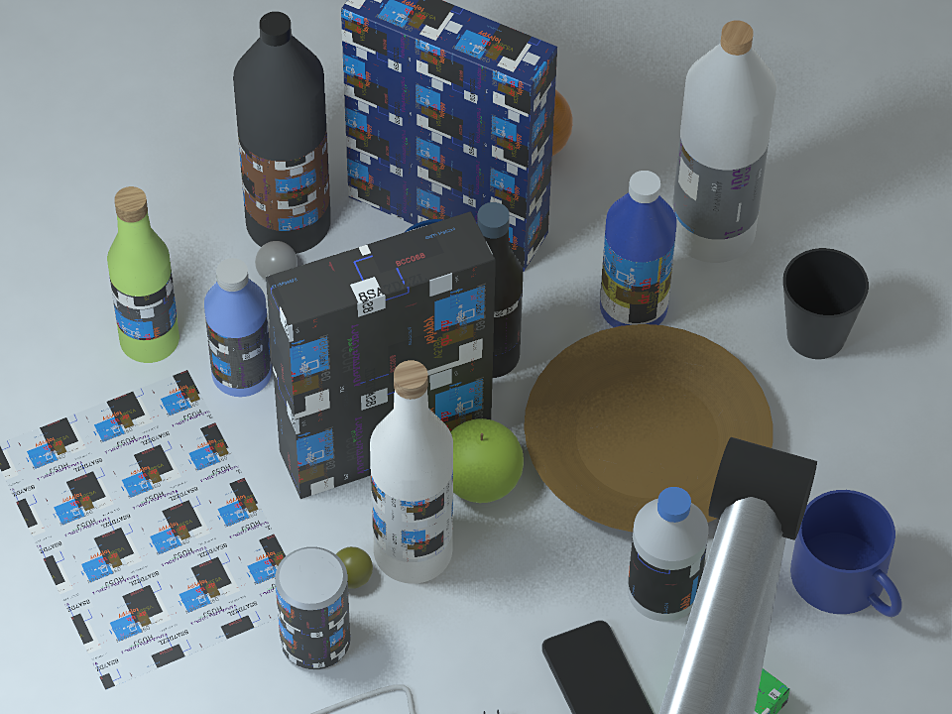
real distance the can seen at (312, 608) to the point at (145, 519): 0.26 metres
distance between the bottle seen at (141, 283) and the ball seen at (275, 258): 0.18 metres
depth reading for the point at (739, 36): 2.90 metres
